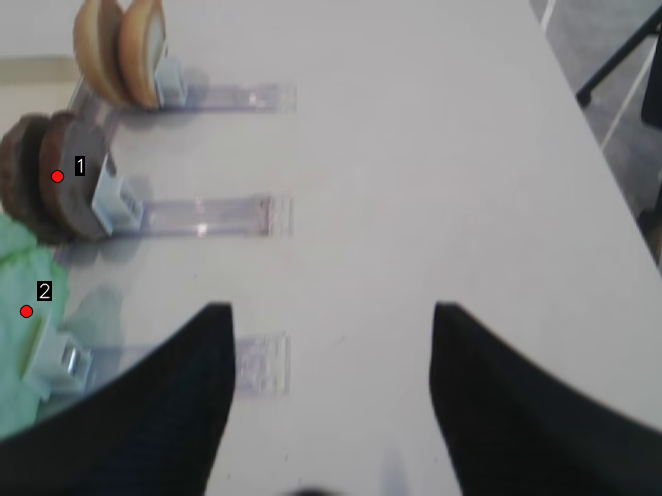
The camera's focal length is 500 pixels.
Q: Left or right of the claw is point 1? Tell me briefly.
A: Left, as far as I can tell.
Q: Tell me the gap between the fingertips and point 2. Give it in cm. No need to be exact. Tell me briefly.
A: Approximately 24 cm.
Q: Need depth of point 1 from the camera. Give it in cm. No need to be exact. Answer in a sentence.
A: The camera is 32 cm from point 1.
